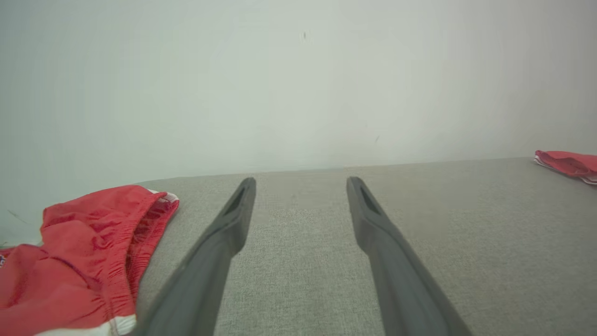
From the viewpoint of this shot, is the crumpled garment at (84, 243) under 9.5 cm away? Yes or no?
no

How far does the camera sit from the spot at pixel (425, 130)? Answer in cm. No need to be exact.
The depth is 59 cm.

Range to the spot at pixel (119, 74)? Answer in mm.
That's 489 mm.

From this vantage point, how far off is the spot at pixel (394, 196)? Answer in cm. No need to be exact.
It's 33 cm away.

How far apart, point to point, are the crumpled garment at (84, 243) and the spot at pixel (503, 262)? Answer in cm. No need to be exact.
It comes to 43 cm.

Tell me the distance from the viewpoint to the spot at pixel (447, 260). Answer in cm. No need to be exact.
I'd estimate 23 cm.

